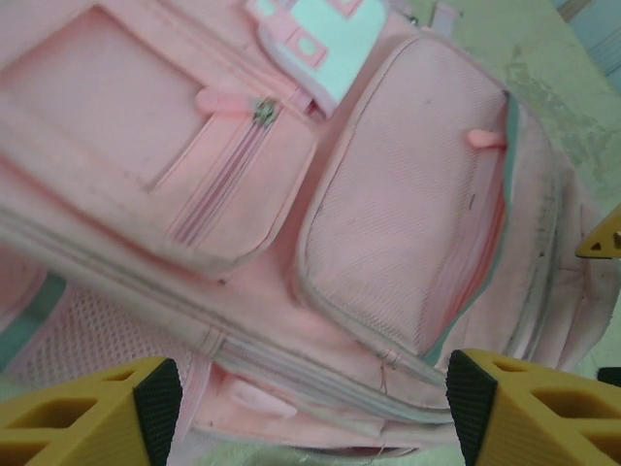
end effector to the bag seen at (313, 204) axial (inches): 4.5
